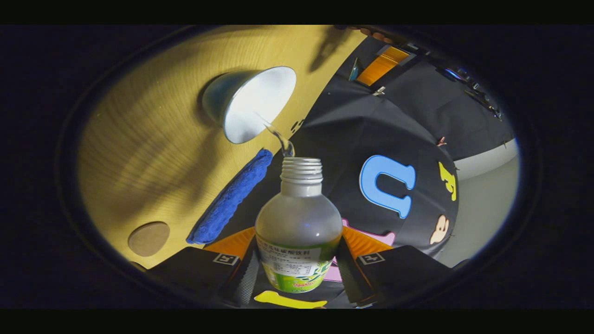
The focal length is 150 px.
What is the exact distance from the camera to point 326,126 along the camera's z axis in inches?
22.25

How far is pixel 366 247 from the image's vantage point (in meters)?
0.087

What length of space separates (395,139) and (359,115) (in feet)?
0.613

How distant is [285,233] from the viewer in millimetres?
86

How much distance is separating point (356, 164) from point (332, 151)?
0.109 m

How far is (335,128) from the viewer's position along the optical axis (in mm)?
558

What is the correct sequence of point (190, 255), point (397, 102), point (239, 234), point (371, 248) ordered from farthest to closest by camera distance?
point (397, 102) → point (239, 234) → point (371, 248) → point (190, 255)

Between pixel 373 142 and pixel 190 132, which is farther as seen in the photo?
pixel 373 142

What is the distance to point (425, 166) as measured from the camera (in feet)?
1.559

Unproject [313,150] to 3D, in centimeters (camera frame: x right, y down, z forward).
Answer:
(6.4, -9.1, 58.8)

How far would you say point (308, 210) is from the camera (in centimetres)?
9.3

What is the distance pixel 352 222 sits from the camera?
532 millimetres

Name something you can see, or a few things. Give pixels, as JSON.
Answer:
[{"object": "coaster", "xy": [148, 238]}, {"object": "towel", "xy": [232, 197]}, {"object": "teacup", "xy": [253, 104]}]

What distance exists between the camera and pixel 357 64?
145 mm

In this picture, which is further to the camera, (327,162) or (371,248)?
(327,162)

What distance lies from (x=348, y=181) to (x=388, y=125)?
0.316m

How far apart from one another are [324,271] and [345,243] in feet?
0.143

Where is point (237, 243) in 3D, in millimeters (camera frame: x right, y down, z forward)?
(-49, 67, 99)
